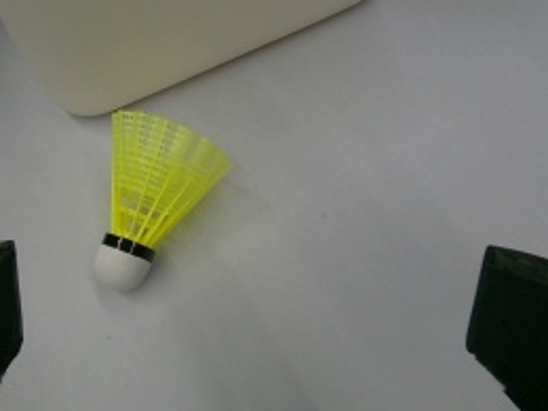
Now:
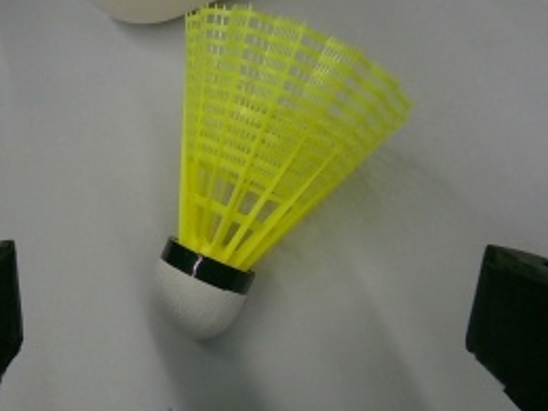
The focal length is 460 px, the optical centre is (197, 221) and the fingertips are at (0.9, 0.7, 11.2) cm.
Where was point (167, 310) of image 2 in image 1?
[105, 272]
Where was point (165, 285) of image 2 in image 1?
[104, 256]
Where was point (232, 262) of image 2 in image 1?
[141, 241]
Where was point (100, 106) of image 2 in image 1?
[60, 165]
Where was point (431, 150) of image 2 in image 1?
[256, 185]
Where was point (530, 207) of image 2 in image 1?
[308, 213]
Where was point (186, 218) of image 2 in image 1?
[115, 218]
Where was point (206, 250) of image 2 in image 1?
[126, 235]
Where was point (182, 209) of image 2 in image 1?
[112, 215]
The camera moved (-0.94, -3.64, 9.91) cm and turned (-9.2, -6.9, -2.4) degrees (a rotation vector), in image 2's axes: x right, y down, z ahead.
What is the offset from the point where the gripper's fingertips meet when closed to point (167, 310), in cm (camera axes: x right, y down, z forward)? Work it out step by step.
Same point in image 1: (105, 272)
Lens distortion: small
With the camera's turn undone = (105, 272) rotated by (9.2, 6.9, 2.4) degrees = (161, 195)
Shift in y = 195 - 310 = -115 px
Pixels from centre = 195 - 221 = -26 px
Depth = (focal length * move down - pixels from centre * move ahead) / shift = (460 * (-3.64) - (-26) * 9.91) / (-115) = (-1674.4 - (-257.66)) / (-115) = -1416.74 / (-115) = 12.3 cm
Right of the camera = (x - centre x) * depth / focal length = (167 - 197) * 12.3 / 460 = -0.8 cm
Down from the camera = (y - centre y) * depth / focal length = (310 - 221) * 12.3 / 460 = 2.4 cm
From the fingertips = (right, down, depth) - fingertips = (-0.8, 2.4, 12.3) - (0.9, 0.7, 11.2) = (-1.7, 1.7, 1.1) cm
Would the fingertips close on that exact spot? no
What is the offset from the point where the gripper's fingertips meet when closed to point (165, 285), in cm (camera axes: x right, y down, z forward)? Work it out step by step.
Same point in image 1: (104, 256)
Lens distortion: small
With the camera's turn undone = (104, 256) rotated by (9.2, 6.9, 2.4) degrees = (161, 179)
Shift in y = 179 - 285 = -106 px
Pixels from centre = 179 - 221 = -42 px
Depth = (focal length * move down - pixels from centre * move ahead) / shift = (460 * (-3.64) - (-42) * 9.91) / (-106) = (-1674.4 - (-416.22)) / (-106) = -1258.18 / (-106) = 11.9 cm
Right of the camera = (x - centre x) * depth / focal length = (165 - 197) * 11.9 / 460 = -0.8 cm
Down from the camera = (y - centre y) * depth / focal length = (285 - 221) * 11.9 / 460 = 1.7 cm
From the fingertips = (right, down, depth) - fingertips = (-0.8, 1.7, 11.9) - (0.9, 0.7, 11.2) = (-1.7, 1.0, 0.7) cm
Would the fingertips close on that exact spot? maybe
